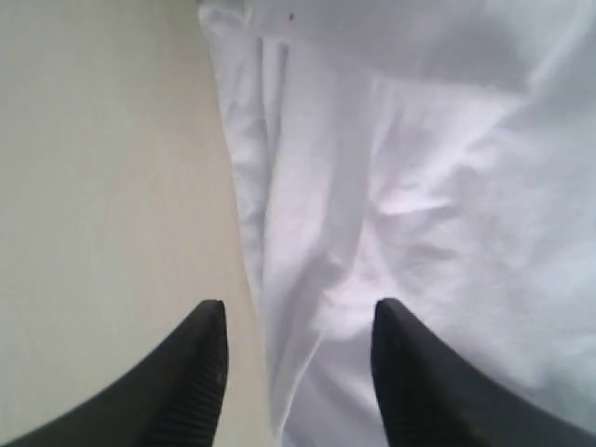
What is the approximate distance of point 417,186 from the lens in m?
0.15

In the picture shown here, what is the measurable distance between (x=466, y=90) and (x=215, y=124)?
0.09 meters

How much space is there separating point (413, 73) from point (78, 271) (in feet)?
0.47

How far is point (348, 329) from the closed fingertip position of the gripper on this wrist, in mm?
48

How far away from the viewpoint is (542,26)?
135 millimetres

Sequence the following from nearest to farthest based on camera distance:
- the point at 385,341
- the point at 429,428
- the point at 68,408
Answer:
the point at 429,428 → the point at 385,341 → the point at 68,408

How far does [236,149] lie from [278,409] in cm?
9.4

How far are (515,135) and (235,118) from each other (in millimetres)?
93

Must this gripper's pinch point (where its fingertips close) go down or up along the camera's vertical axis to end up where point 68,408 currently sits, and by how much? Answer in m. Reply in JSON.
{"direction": "down", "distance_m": 0.047}

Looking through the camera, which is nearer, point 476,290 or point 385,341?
point 385,341

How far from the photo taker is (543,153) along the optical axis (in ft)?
0.48

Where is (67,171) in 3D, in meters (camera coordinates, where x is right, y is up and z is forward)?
(-0.087, 0.013, 0.177)

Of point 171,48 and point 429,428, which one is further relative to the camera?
point 171,48

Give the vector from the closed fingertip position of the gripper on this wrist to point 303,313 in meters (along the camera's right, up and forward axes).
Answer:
(0.001, -0.003, 0.038)

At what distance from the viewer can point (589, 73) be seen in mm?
139

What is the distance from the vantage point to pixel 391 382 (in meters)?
0.10

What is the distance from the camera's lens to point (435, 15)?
134 millimetres

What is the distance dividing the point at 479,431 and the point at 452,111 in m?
0.11

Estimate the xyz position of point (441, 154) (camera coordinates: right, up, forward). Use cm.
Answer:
(4.8, 1.7, 15.1)

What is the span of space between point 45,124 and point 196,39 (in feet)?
0.22

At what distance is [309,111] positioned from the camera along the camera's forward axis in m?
0.14

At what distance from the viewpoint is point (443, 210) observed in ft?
0.51

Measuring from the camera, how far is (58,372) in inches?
7.28

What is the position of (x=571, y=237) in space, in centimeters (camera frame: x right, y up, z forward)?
(8.8, -1.0, 14.8)

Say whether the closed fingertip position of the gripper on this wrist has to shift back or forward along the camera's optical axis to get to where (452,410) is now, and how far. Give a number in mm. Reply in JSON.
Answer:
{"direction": "back", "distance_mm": 50}

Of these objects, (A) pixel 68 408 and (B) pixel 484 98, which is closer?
(B) pixel 484 98

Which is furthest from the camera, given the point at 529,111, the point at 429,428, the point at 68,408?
the point at 68,408
